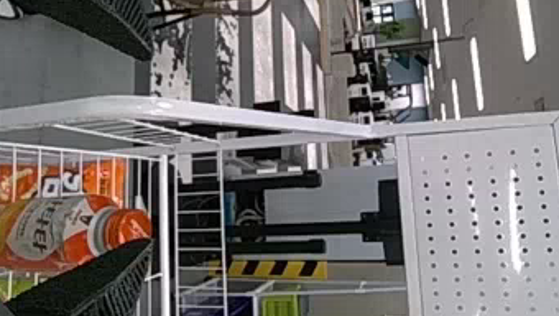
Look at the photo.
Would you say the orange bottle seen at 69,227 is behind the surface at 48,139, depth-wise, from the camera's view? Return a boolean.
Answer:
false
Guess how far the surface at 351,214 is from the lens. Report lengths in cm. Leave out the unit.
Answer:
210.6
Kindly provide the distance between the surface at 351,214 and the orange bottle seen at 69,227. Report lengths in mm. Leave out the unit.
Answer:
1936
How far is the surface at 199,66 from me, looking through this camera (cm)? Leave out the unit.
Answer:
253.5
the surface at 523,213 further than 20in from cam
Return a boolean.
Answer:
false
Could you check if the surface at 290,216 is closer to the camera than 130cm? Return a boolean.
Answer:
false
